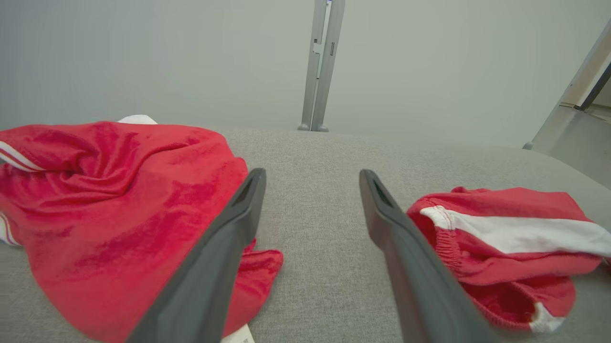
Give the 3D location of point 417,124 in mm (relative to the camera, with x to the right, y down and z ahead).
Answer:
(418, -154, 864)

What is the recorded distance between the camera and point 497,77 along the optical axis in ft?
2.61

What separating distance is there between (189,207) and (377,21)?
70.0 cm

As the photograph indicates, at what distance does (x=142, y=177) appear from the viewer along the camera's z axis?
0.24 m

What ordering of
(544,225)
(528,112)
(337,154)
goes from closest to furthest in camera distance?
1. (544,225)
2. (337,154)
3. (528,112)

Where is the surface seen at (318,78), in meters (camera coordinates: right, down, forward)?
(0.040, -0.272, 0.728)

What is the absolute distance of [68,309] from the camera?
15.3cm

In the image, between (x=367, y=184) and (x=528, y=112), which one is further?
(x=528, y=112)

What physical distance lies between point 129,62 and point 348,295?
0.78m

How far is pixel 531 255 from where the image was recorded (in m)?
0.20

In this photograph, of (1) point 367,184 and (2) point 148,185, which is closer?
(1) point 367,184

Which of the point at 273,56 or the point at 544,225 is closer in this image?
the point at 544,225

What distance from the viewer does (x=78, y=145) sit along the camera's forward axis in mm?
249

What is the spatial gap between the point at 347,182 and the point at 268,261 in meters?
0.17

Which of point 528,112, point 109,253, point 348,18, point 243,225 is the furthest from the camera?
point 528,112

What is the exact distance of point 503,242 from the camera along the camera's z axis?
0.21 metres

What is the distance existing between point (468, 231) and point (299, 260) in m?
0.15

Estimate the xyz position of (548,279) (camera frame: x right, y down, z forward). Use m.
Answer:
(0.218, 0.103, 0.197)

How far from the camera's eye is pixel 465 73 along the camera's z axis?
772 mm

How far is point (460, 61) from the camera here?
2.447 ft

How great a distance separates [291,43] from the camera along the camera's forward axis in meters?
0.66

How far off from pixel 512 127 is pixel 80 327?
1.30 metres
